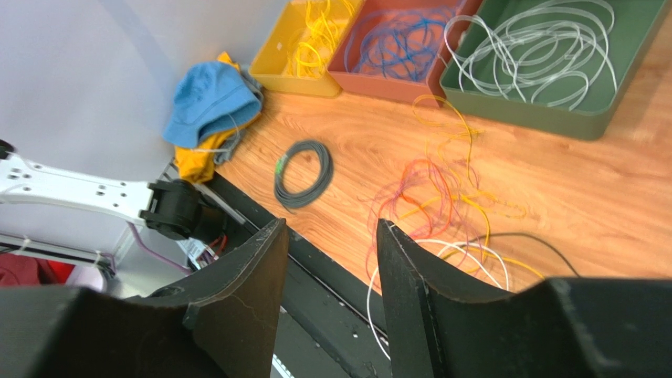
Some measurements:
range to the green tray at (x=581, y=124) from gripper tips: 13.2 inches
